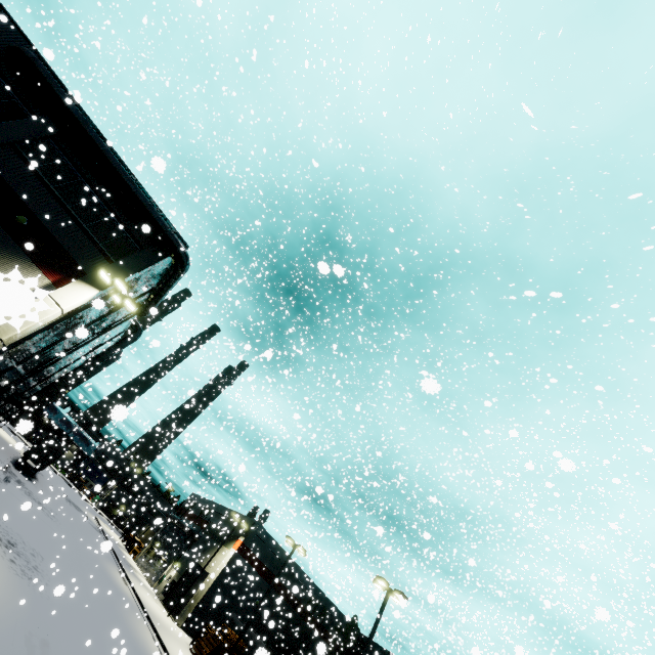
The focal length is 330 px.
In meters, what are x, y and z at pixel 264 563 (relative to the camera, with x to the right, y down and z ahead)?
(-7.21, 27.01, 37.50)

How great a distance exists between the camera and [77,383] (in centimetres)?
4297

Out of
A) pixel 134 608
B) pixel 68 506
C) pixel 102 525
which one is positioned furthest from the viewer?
pixel 102 525

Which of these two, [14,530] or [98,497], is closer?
[14,530]

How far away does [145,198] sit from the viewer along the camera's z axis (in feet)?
60.3

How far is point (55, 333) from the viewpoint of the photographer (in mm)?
19734

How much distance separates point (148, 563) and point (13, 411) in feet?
87.6

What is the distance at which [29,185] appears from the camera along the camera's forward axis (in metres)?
16.2

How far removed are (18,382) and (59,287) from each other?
53.1 ft

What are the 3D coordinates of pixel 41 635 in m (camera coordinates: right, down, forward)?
(-9.91, 10.65, 11.34)

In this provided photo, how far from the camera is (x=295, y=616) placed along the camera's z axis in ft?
125

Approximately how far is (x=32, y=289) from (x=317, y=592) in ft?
146

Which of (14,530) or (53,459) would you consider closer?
(14,530)

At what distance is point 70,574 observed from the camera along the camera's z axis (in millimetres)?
19344

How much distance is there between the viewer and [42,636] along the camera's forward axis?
11344mm

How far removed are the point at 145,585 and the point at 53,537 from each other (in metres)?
18.1

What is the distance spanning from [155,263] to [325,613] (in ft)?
151

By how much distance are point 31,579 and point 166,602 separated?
29362 millimetres

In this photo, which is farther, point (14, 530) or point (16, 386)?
point (16, 386)

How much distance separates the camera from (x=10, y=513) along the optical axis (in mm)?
20031

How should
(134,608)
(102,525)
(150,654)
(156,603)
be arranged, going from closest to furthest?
(150,654) < (134,608) < (156,603) < (102,525)

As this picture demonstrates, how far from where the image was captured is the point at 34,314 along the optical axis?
39.9 inches

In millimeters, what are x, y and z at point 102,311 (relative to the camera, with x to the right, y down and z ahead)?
(-15487, -1094, 22578)
